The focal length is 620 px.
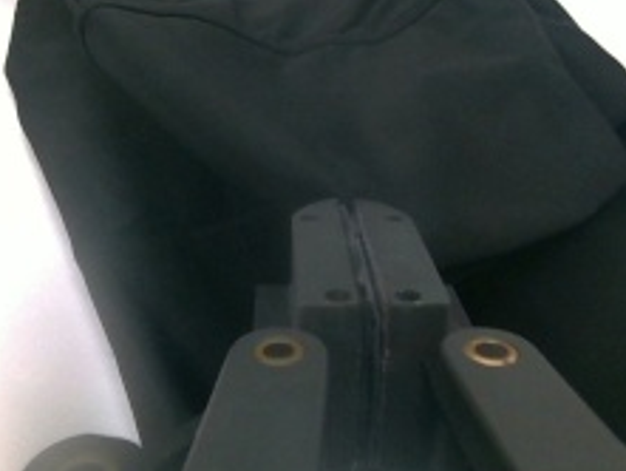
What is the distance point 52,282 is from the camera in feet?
0.605

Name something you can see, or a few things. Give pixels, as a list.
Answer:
- black cloth (358,86)

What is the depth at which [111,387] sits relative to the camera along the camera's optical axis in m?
0.167

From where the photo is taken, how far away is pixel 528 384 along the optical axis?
66 millimetres

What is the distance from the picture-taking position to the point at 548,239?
0.177 metres

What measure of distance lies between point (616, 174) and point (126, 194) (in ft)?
0.487

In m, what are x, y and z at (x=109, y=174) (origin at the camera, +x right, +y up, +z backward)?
(-0.065, 0.019, -0.192)

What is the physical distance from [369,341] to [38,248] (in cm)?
14.4

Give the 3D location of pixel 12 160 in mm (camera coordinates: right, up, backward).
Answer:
(-105, 26, -211)

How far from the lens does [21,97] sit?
218 mm

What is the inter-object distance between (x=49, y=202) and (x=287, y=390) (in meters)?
0.162

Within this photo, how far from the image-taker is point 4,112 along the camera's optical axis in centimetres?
22.4

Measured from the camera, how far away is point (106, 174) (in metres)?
0.192

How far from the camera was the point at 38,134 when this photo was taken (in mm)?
207

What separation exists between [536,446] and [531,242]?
0.126 m
